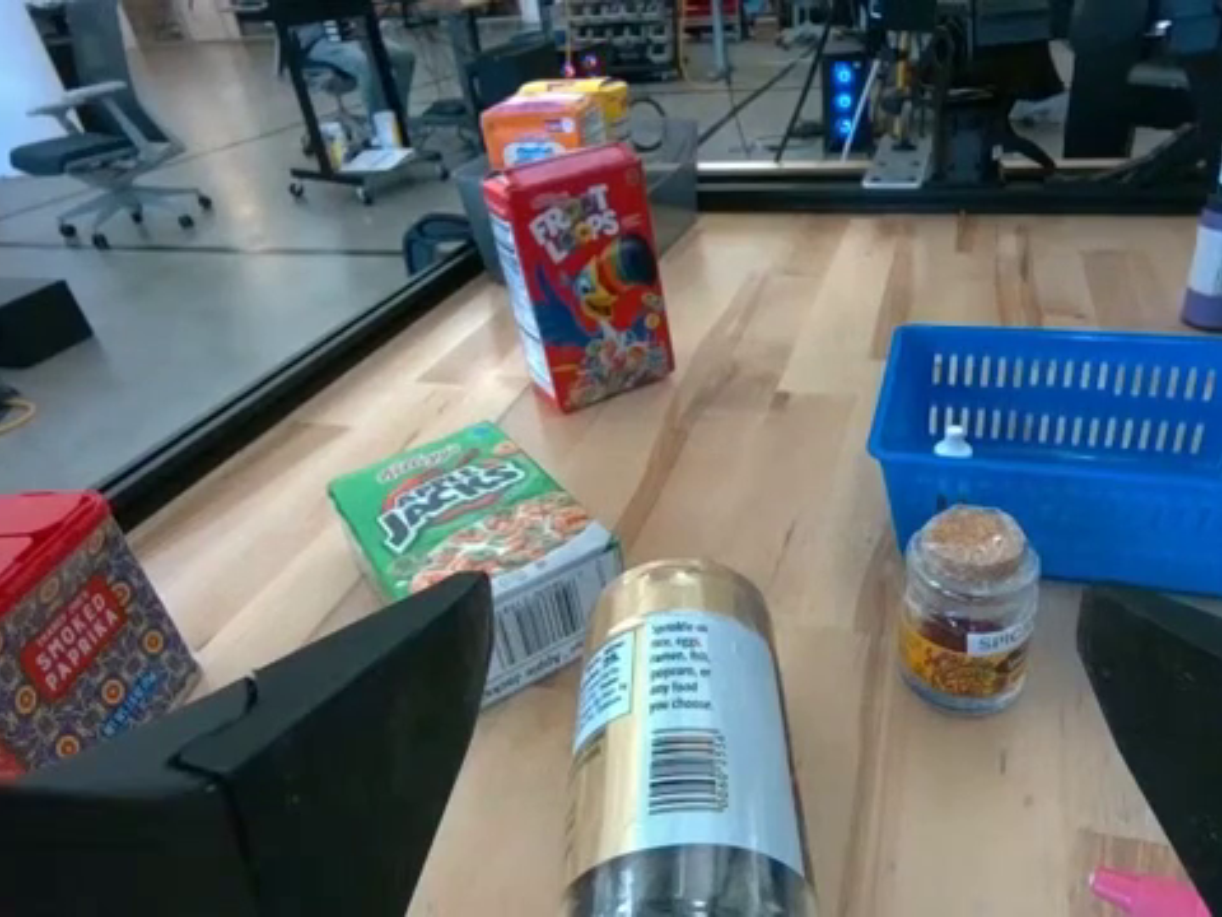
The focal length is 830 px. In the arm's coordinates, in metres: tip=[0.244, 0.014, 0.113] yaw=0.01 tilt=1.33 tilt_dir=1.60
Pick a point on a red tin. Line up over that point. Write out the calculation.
Red tin: pixel (21, 635)
Spot straight below the gripper: below the picture
Offset right in the picture ≈ -0.234 m
Offset up in the picture ≈ 0.099 m
Picture right, in the arm's axes = (cos(yaw), sin(yaw)) = (cos(0.01), sin(0.01)) = (1.000, 0.010)
Picture up, in the arm's axes = (-sin(yaw), cos(yaw)) = (-0.010, 1.000)
Move = offset right × picture right + offset up × picture up = -0.234 × (1.000, 0.010) + 0.099 × (-0.010, 1.000) = (-0.235, 0.097) m
Target = tip + move = (0.244, 0.014) + (-0.235, 0.097) = (0.009, 0.111) m
Length of the move = √((-0.235)² + 0.097²) = 0.254 m
Already lined up (within 0.02 m)? 0.254 ≥ 0.02, so no
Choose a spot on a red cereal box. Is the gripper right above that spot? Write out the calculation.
Red cereal box: pixel (574, 276)
Spot straight below the gripper: below the picture
Offset right in the picture ≈ -0.102 m
Offset up in the picture ≈ 0.379 m
Picture right, in the arm's axes = (cos(yaw), sin(yaw)) = (cos(0.01), sin(0.01)) = (1.000, 0.010)
Picture up, in the arm's axes = (-sin(yaw), cos(yaw)) = (-0.010, 1.000)
Move = offset right × picture right + offset up × picture up = -0.102 × (1.000, 0.010) + 0.379 × (-0.010, 1.000) = (-0.106, 0.378) m
Target = tip + move = (0.244, 0.014) + (-0.106, 0.378) = (0.138, 0.392) m
Length of the move = √((-0.106)² + 0.378²) = 0.393 m
Lined up (within 0.02 m)? 0.393 ≥ 0.02, so no
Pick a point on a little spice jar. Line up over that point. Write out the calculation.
Little spice jar: pixel (968, 612)
Spot straight below the gripper: below the picture
Offset right in the picture ≈ 0.063 m
Offset up in the picture ≈ 0.123 m
Picture right, in the arm's axes = (cos(yaw), sin(yaw)) = (cos(0.01), sin(0.01)) = (1.000, 0.010)
Picture up, in the arm's axes = (-sin(yaw), cos(yaw)) = (-0.010, 1.000)
Move = offset right × picture right + offset up × picture up = 0.063 × (1.000, 0.010) + 0.123 × (-0.010, 1.000) = (0.062, 0.124) m
Target = tip + move = (0.244, 0.014) + (0.062, 0.124) = (0.306, 0.138) m
Length of the move = √(0.062² + 0.124²) = 0.139 m
Already lined up (within 0.02 m)? 0.139 ≥ 0.02, so no
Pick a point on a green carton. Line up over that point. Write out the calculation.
Green carton: pixel (477, 510)
Spot straight below the gripper: below the picture
Offset right in the picture ≈ -0.125 m
Offset up in the picture ≈ 0.201 m
Picture right, in the arm's axes = (cos(yaw), sin(yaw)) = (cos(0.01), sin(0.01)) = (1.000, 0.010)
Picture up, in the arm's axes = (-sin(yaw), cos(yaw)) = (-0.010, 1.000)
Move = offset right × picture right + offset up × picture up = -0.125 × (1.000, 0.010) + 0.201 × (-0.010, 1.000) = (-0.127, 0.200) m
Target = tip + move = (0.244, 0.014) + (-0.127, 0.200) = (0.117, 0.214) m
Length of the move = √((-0.127)² + 0.200²) = 0.237 m
Already lined up (within 0.02 m)? 0.237 ≥ 0.02, so no
